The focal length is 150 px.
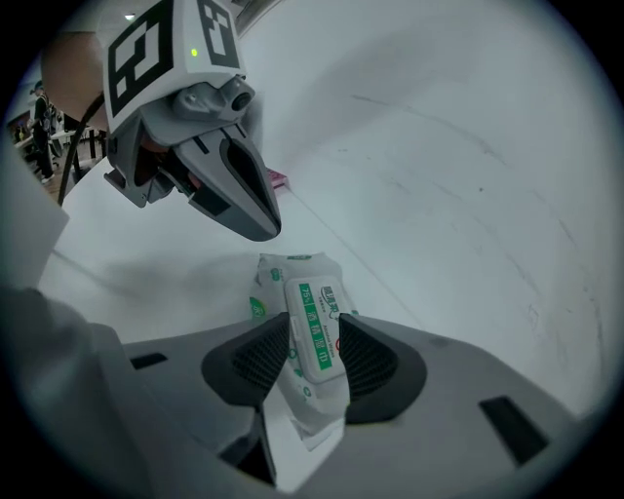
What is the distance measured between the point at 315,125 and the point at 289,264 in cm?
39.5

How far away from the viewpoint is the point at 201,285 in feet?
0.59

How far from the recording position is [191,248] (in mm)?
202

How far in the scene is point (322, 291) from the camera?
0.493 feet

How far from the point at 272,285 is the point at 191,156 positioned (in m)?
0.13

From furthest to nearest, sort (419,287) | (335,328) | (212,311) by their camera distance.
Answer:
(419,287), (212,311), (335,328)

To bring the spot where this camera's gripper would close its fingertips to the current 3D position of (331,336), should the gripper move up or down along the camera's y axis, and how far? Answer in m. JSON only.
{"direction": "down", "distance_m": 0.031}

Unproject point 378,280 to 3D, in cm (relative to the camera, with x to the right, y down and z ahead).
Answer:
(13.9, 7.5, 29.5)

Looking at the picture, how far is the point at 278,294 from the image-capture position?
144mm

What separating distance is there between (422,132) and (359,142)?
0.13m

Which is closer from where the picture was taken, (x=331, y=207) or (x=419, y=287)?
(x=419, y=287)

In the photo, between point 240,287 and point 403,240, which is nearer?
point 240,287

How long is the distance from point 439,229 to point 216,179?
0.30m

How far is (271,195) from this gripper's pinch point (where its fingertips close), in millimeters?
113

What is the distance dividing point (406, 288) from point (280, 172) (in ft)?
1.68

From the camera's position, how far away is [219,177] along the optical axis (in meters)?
0.08

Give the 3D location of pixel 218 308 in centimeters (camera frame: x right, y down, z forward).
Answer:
(-12.8, 8.6, 17.0)

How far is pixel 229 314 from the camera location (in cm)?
17.0

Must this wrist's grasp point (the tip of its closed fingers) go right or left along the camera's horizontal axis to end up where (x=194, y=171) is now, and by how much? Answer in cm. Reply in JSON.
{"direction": "left", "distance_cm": 6.6}

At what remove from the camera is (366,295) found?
251 millimetres

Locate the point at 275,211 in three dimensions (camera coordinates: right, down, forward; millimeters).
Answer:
(-37, -33, 137)

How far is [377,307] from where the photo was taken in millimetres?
238

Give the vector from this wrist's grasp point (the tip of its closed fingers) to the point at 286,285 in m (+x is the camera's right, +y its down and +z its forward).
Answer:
(-0.021, -0.012, 0.042)

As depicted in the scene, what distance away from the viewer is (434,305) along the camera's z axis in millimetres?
219

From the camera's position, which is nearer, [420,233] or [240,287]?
[240,287]

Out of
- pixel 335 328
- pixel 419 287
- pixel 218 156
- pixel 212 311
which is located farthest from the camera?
pixel 419 287

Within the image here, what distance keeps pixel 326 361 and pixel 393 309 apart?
0.20 meters
